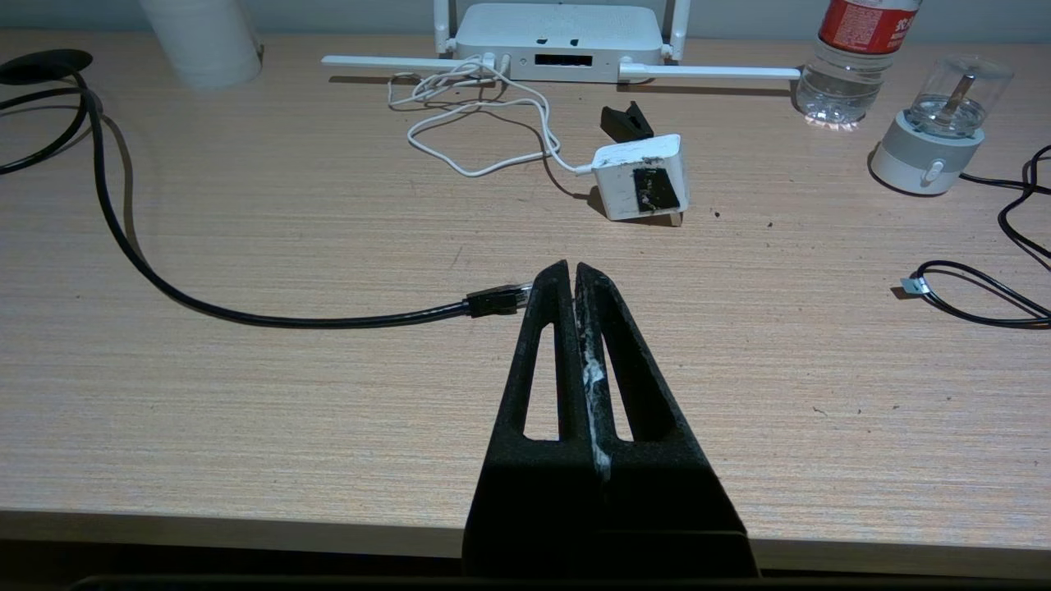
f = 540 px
Tell me the width of the small white cube-shaped adapter at (636,167) in the real world. Use cm. Roughly is fine. Tell me briefly.
Answer: Close to 6 centimetres.
Depth reading at the small white cube-shaped adapter at (636,167)? Use cm. Roughly is fine. Tell me briefly.
Answer: 36 centimetres from the camera.
